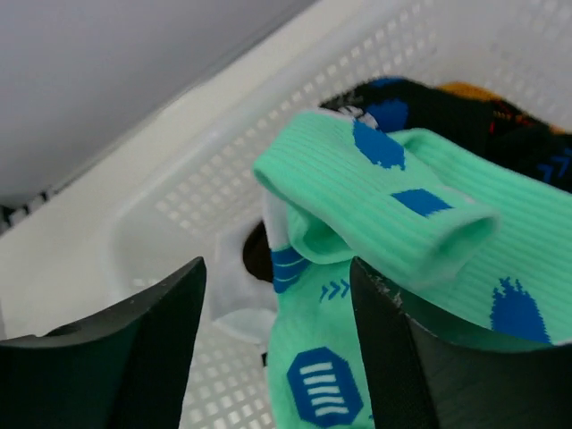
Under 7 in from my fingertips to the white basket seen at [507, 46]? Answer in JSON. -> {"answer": false}
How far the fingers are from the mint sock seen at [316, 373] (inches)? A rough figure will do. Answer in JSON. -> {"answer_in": 4}
